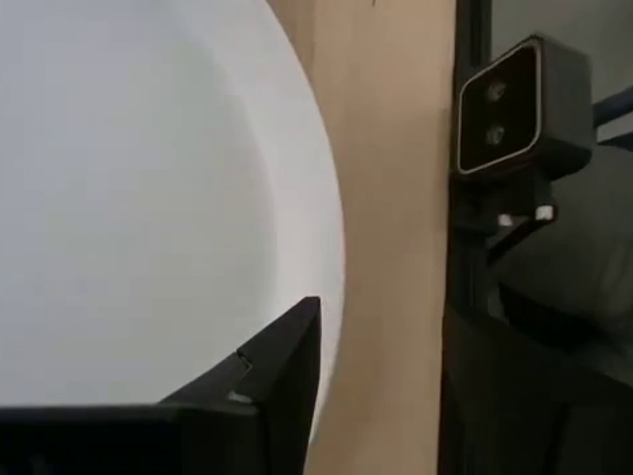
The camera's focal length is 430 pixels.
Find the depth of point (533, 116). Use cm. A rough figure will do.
15 cm

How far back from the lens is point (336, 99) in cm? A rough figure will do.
18 cm

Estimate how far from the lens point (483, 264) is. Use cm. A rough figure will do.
19 cm

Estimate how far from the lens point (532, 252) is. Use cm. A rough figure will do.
54 cm

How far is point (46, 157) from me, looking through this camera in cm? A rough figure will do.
15 cm

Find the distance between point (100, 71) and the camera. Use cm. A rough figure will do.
15 cm

